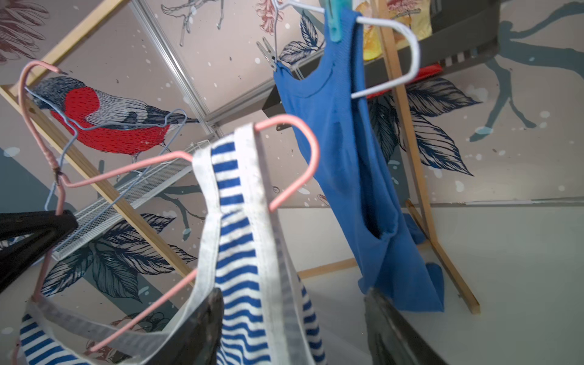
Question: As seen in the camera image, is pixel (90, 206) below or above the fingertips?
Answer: In the camera image, pixel (90, 206) is above the fingertips.

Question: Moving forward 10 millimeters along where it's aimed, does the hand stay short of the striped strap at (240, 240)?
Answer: yes

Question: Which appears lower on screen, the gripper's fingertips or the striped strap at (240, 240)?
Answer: The gripper's fingertips are lower in the image.

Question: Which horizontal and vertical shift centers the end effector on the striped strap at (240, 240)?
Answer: Move 31 millimeters to the left and 7 millimeters up.

